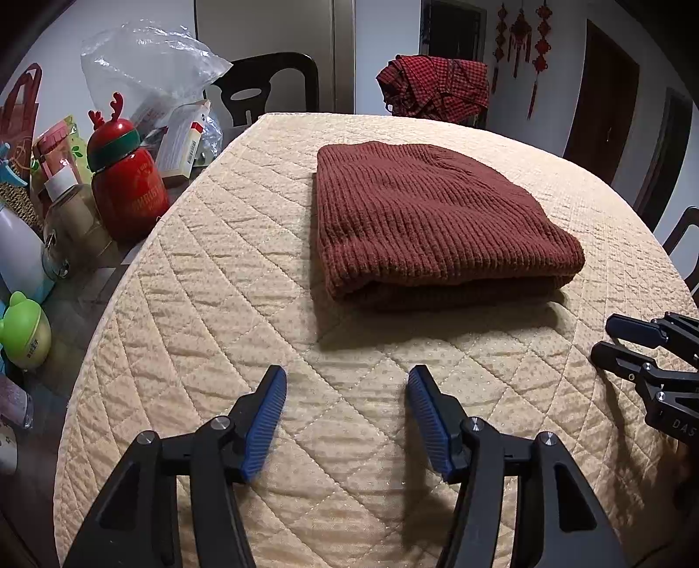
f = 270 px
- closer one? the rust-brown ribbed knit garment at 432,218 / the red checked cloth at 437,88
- The rust-brown ribbed knit garment
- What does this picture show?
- It shows robot grippers in front of a folded ribbed knit item on a beige quilted surface in a room of a home.
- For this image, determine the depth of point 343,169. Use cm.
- About 19.3 cm
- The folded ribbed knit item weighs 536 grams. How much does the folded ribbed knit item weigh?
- 536 grams
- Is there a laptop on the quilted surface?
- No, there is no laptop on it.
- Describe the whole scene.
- A folded reddish-brown ribbed knit item lies on a surface with a beige quilted cover, with black and blue gripper fingers reaching in from the near edge and the right. Bottles, a clear plastic bag and other household items crowd the left side. Behind are a black chair, a red and black checked cloth, dark doorways and red hanging decorations.
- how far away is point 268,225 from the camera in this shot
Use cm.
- About 20.3 cm
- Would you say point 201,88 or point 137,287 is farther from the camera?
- Point 201,88
